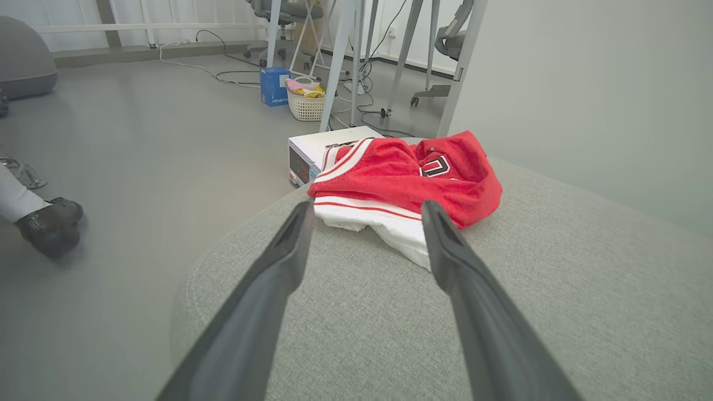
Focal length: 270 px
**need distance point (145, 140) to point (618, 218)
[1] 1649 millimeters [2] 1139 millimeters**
1

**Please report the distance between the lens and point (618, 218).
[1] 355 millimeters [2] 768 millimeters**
1

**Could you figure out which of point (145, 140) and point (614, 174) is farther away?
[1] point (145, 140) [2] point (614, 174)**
1

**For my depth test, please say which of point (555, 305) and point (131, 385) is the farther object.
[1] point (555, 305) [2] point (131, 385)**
2

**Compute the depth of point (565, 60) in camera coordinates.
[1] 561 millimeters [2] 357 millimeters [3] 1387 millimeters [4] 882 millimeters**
1

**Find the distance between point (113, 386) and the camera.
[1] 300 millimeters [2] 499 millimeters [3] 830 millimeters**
2

